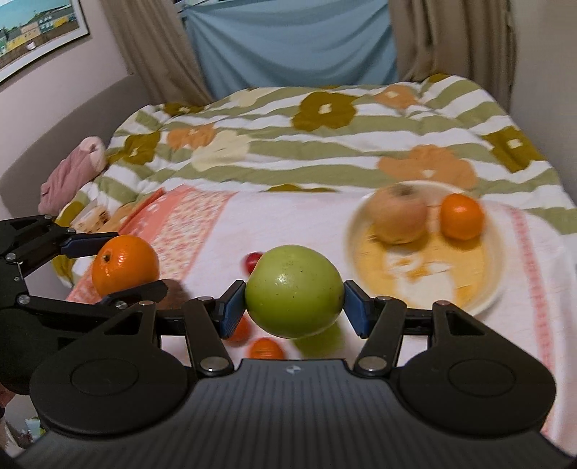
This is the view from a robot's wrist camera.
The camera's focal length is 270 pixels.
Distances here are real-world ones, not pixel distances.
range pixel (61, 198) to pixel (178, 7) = 1245 mm
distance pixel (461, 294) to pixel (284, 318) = 219 mm
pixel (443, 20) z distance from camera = 740 mm
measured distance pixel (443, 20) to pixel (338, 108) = 658 mm
